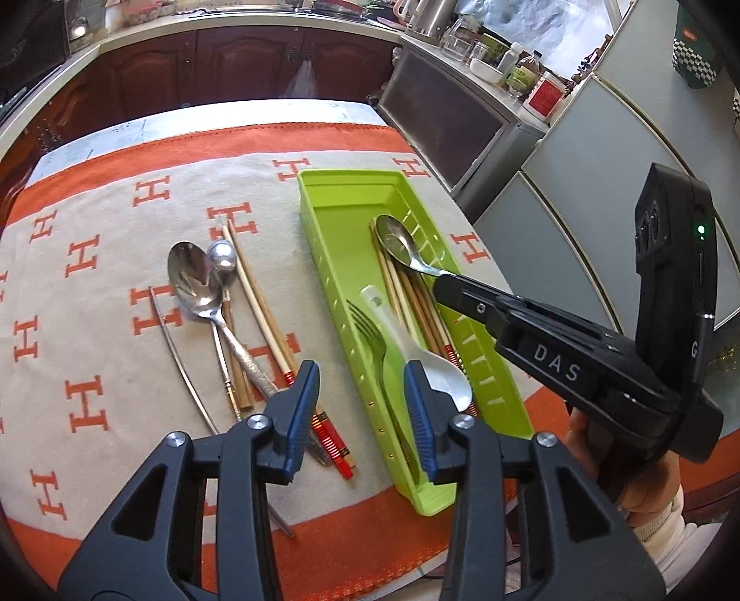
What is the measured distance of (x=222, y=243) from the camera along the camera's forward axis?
0.753ft

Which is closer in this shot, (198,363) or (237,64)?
(198,363)

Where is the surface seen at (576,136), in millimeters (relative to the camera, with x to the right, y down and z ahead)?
(459, -331, 409)

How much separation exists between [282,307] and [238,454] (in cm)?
17.1

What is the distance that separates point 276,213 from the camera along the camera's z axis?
273 mm

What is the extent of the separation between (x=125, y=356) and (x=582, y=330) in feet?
0.964

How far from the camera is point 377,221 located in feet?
0.916

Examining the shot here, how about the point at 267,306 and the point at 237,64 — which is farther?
the point at 237,64

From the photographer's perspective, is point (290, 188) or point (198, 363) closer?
point (198, 363)

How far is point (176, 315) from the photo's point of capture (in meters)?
0.194

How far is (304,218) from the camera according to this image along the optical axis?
0.257 metres

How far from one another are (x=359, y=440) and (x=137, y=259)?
250 millimetres

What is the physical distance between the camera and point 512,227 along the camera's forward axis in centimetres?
63.0

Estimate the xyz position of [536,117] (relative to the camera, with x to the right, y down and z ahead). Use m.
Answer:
(0.518, -0.514, 0.610)

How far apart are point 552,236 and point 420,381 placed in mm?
614

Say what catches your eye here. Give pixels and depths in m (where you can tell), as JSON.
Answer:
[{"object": "green tray", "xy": [323, 241]}, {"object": "white ceramic spoon", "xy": [416, 351], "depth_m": 0.221}, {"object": "metal spoon", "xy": [397, 241], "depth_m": 0.279}]

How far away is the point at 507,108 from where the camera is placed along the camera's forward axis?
1.708 feet

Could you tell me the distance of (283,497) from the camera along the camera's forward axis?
0.155m
